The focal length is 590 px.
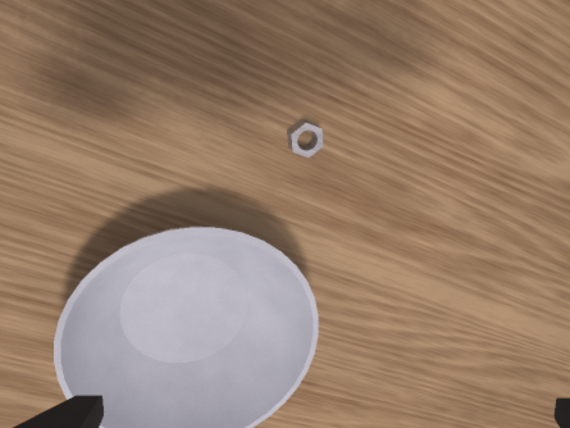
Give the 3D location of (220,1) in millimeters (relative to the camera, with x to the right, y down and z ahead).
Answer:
(-29, -96, 266)

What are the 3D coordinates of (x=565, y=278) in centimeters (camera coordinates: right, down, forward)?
(18.3, 4.2, 39.1)

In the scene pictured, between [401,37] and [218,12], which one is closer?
[218,12]

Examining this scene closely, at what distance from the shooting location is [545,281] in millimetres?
387

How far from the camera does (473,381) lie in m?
0.406

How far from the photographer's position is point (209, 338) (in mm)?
330

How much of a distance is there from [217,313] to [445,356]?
0.161 metres

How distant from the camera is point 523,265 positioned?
1.236 ft

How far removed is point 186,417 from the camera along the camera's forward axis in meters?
0.321

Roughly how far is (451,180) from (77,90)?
205mm

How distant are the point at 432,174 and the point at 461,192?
0.024m

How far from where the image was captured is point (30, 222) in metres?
0.281

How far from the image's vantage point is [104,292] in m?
0.292

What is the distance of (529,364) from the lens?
1.359ft

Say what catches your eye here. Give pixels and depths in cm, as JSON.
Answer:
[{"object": "bowl", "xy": [187, 336], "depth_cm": 32.6}, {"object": "nut", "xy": [311, 145], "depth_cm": 30.0}]

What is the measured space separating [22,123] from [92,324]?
10.4 cm
